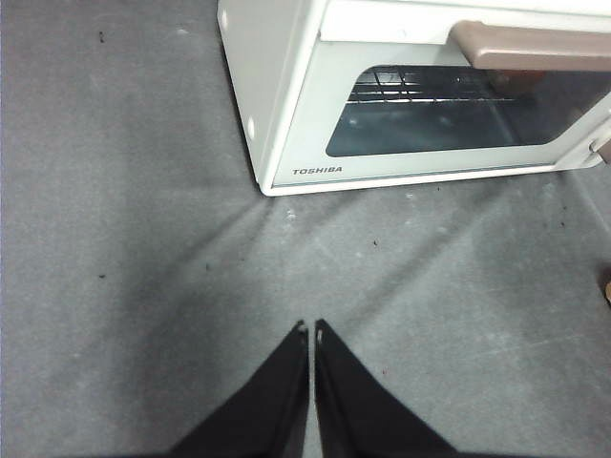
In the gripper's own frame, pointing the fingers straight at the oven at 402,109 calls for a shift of 9.0 cm right and 3.2 cm up.
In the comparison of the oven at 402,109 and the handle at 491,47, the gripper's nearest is the handle.
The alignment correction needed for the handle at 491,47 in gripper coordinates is 9.1 cm right and 8.1 cm up.
